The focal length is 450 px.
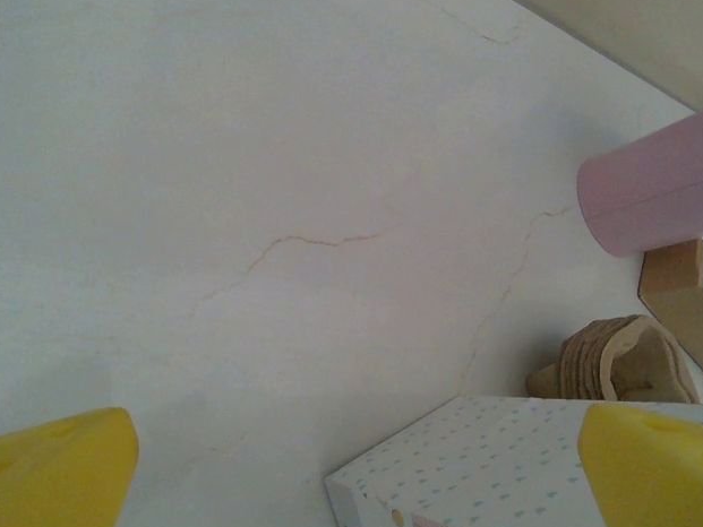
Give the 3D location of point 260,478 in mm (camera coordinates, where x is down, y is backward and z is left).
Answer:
(106, -217, 44)

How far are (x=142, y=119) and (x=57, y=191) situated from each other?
5.6cm

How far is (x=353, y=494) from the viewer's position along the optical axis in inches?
8.15

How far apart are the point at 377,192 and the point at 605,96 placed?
0.37 meters

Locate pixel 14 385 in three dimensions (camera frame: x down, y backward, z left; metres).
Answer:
(0.049, -0.176, 0.135)

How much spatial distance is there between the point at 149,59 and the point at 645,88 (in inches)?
23.71

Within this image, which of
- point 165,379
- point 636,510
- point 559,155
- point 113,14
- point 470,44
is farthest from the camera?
point 559,155

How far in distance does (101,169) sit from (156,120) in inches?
1.57

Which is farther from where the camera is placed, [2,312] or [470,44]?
[470,44]

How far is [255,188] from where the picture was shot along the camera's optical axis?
252 millimetres

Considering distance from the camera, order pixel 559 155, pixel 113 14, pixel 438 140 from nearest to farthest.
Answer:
pixel 113 14 < pixel 438 140 < pixel 559 155

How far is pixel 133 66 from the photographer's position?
23.1cm

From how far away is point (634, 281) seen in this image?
1.460 feet

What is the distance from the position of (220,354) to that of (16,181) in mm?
119

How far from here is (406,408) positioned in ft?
0.89

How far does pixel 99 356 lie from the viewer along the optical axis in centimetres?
19.4

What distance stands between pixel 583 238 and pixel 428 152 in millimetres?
189

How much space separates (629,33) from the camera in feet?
1.78

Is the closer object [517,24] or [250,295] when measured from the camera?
[250,295]

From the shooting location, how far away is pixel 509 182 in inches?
14.78

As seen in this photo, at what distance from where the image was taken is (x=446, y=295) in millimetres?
308

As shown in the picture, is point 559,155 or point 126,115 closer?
point 126,115

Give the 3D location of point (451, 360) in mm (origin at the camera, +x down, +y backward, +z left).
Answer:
(64, -297, -66)
